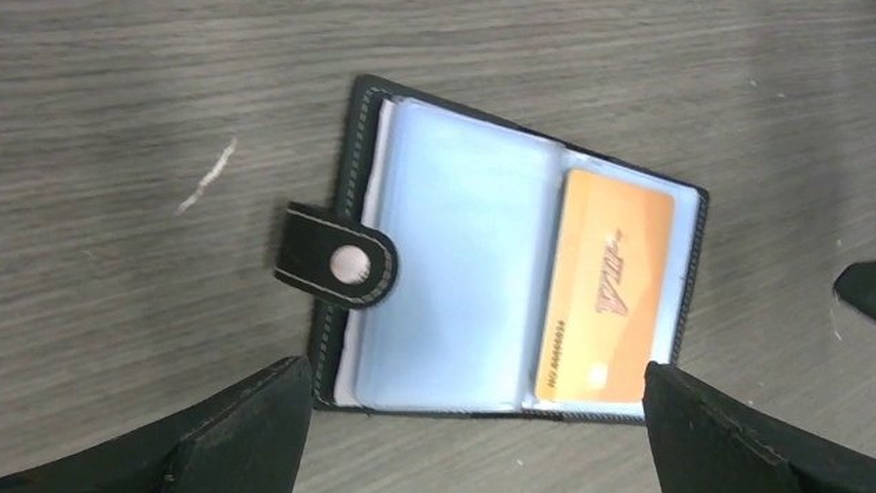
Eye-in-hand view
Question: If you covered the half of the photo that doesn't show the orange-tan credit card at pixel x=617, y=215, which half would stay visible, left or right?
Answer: Right.

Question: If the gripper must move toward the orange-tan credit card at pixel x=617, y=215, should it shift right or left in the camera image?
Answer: Right.

